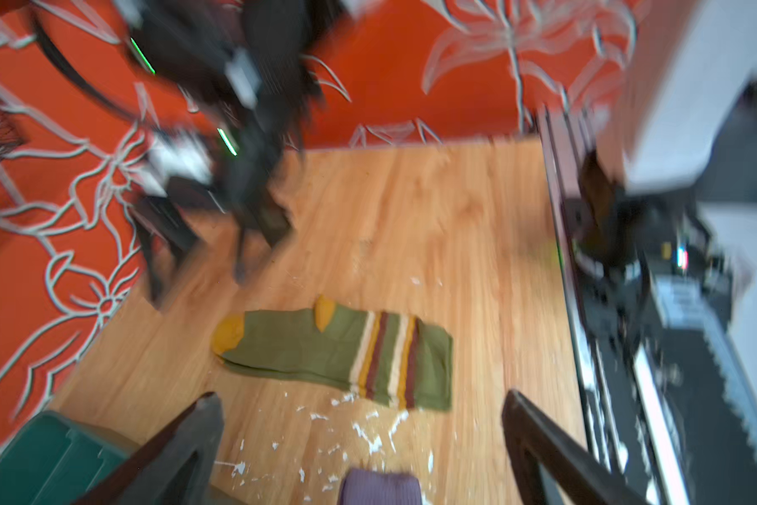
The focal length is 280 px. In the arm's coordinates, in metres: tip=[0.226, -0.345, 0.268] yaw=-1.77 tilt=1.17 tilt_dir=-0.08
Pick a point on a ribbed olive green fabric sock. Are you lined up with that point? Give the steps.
Ribbed olive green fabric sock: at (382, 355)
Going straight down, the gripper lands at: (423, 465)
Offset right in the picture ≈ -0.034 m
Offset up in the picture ≈ 0.101 m
Picture right, in the arm's axes = (cos(yaw), sin(yaw)) = (cos(-1.77), sin(-1.77)) = (-0.198, -0.980)
Picture up, in the arm's axes = (-sin(yaw), cos(yaw)) = (0.980, -0.198)
Move = offset right * picture right + offset up * picture up = -0.034 * (-0.198, -0.980) + 0.101 * (0.980, -0.198) = (0.106, 0.013) m
Goal = tip + move = (0.226, -0.345) + (0.106, 0.013) = (0.332, -0.332) m
Distance to move = sqrt(0.106^2 + 0.013^2) = 0.107 m
Lined up (within 0.02 m)? 0.107 >= 0.02, so no
